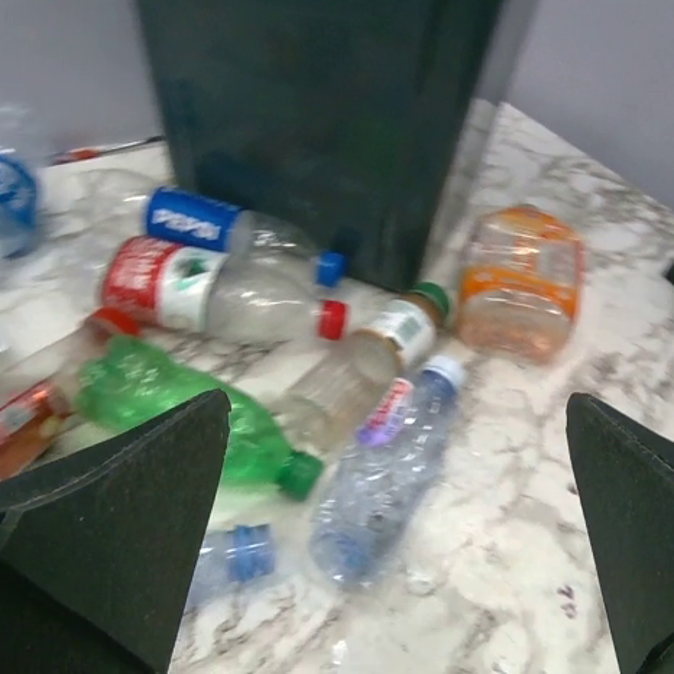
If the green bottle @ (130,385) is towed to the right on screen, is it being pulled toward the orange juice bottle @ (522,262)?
Yes

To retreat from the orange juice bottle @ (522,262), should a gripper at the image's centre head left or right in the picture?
Left

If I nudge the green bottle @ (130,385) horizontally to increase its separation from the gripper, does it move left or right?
Left

